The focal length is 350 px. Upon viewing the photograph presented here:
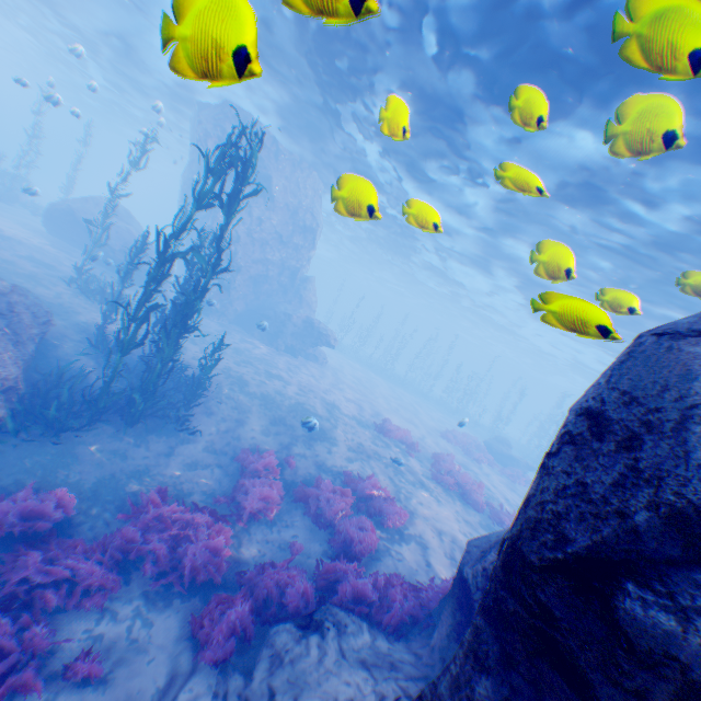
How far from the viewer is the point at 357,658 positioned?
5102 mm

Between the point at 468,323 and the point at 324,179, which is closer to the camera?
the point at 324,179

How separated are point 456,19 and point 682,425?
11540 mm

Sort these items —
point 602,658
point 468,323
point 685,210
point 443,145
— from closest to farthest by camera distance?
point 602,658, point 685,210, point 443,145, point 468,323

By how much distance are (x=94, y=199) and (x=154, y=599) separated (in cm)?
2431

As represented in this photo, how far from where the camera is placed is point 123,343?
8992 mm

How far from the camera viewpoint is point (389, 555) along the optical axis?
862cm

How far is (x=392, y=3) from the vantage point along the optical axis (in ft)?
32.0

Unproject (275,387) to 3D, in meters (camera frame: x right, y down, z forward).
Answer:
(-3.53, 1.73, 16.48)

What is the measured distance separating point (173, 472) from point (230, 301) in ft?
53.7

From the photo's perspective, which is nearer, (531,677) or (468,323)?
(531,677)

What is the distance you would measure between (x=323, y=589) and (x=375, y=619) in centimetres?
130

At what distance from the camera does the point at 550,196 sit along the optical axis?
569 inches

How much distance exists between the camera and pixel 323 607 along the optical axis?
6.14 meters

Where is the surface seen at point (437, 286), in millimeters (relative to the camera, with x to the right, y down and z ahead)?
(10675, -7855, 42969)

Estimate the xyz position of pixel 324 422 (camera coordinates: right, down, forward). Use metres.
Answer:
(-1.12, 3.13, 15.28)

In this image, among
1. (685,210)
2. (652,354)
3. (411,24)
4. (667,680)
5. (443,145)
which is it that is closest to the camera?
(667,680)

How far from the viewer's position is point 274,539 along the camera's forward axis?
855cm

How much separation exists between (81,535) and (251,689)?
4091 mm

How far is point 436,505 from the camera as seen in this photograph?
12.6 meters

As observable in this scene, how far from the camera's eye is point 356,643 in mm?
5488

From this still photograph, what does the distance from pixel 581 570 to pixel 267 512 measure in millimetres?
7968

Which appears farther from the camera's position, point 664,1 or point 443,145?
point 443,145
